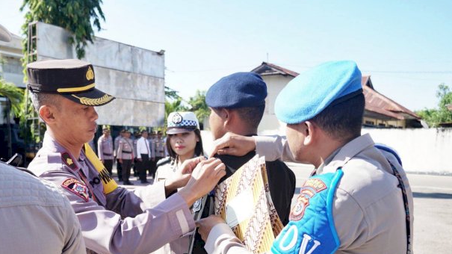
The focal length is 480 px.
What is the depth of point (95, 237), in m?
1.467
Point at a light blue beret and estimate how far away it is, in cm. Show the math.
Location: (317, 90)
Opposite edges: (275, 113), (359, 69)
Apparent span = √((359 - 275)² + (113 - 69)²) = 95 px
True span ≈ 26.8 cm
Distance from the camera = focal length · true span / apparent span = 480 · 26.8 / 95 = 135.4 cm
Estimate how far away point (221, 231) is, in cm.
145.1
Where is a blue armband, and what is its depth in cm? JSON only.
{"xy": [311, 225], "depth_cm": 124.7}
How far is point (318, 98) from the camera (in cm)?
132.1
